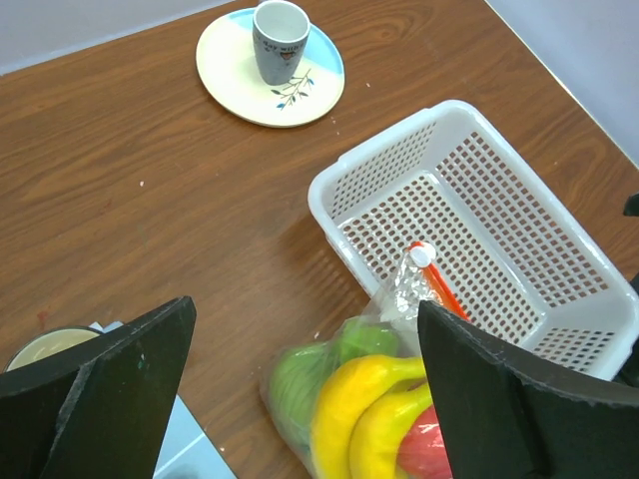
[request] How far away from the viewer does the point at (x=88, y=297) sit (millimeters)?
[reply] 406mm
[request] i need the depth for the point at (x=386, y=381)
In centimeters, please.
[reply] 28cm
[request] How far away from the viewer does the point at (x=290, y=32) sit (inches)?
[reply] 19in
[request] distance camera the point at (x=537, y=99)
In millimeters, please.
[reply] 683mm
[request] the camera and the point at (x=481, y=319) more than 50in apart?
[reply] nope
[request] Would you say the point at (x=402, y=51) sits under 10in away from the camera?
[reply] nope
